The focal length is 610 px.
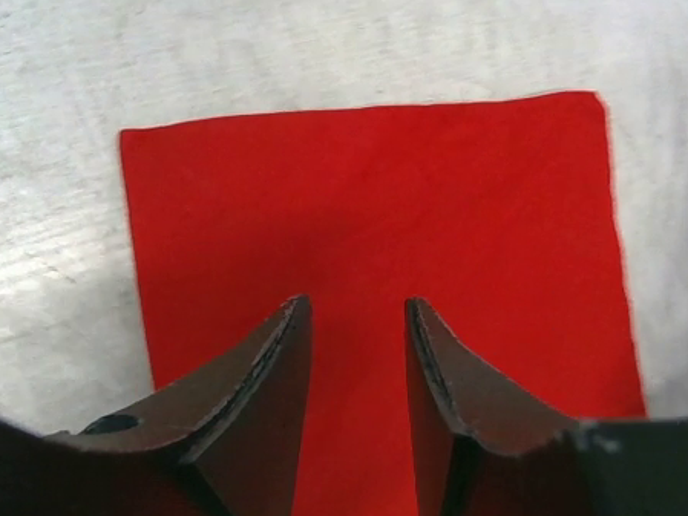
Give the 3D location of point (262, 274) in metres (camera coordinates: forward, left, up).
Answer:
(0.207, 0.027, -0.006)

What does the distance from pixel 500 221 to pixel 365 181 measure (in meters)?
0.061

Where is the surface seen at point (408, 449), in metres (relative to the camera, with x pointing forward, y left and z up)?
(0.223, -0.024, -0.071)

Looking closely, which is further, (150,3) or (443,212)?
(443,212)

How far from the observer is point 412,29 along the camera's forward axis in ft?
0.775

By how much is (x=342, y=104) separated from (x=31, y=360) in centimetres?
13.3

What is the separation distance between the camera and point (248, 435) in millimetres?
79

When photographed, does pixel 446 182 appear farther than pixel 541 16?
No

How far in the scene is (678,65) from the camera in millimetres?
291

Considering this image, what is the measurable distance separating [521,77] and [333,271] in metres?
0.122

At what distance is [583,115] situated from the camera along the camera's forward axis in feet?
0.862

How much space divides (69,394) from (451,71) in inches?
7.12

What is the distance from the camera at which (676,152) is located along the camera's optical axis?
0.939ft

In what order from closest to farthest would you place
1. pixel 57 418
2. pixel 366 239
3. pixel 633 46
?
pixel 57 418 → pixel 366 239 → pixel 633 46

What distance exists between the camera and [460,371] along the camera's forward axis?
0.311ft

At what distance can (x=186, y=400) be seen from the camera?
85 millimetres

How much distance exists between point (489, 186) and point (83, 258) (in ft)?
0.497

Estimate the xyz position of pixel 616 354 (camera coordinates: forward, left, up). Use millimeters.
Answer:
(263, -122, -43)

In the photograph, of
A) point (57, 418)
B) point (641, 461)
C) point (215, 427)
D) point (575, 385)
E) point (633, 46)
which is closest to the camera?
point (641, 461)

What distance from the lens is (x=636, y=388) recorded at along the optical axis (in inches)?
10.45

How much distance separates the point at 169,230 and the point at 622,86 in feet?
0.713

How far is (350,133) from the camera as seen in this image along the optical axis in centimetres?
22.2

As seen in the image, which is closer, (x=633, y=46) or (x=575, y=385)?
(x=575, y=385)
